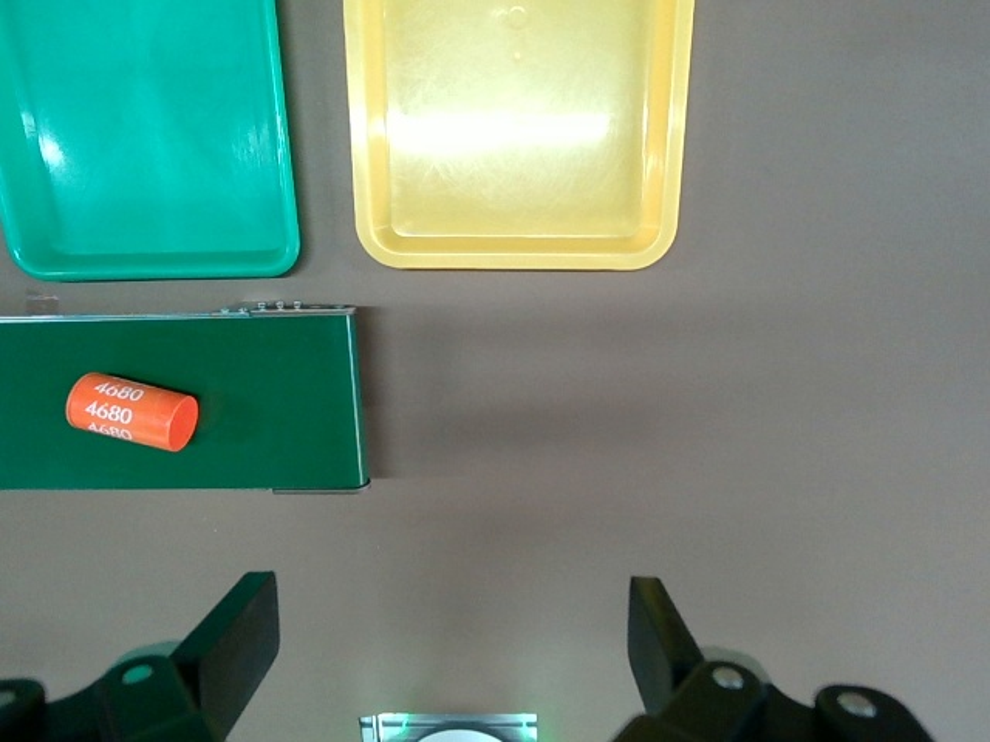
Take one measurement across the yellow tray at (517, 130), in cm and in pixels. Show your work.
True size ≈ 26.2 cm
Opposite edges: (353, 134), (682, 134)
Size in pixels = 682 - 353 = 329 px
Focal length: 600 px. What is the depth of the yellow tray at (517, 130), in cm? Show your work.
Distance = focal length · true size / size in pixels = 600 · 26.2 / 329 = 47.8 cm
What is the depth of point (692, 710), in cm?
9.6
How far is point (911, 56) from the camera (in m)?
0.47
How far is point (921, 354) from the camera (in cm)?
53.9
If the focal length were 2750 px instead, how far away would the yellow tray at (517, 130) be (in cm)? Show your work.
Distance = focal length · true size / size in pixels = 2750 · 26.2 / 329 = 219.0 cm
